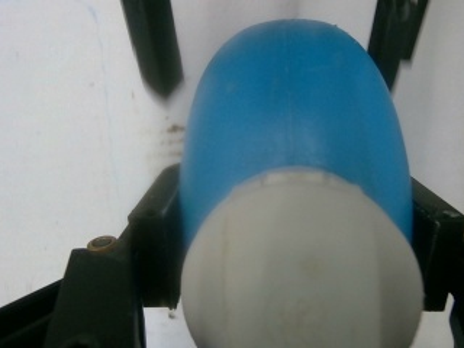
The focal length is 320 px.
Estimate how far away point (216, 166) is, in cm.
7.2
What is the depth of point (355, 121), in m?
0.07
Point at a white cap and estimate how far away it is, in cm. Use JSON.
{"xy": [302, 279], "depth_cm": 5.5}
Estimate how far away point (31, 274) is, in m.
0.32
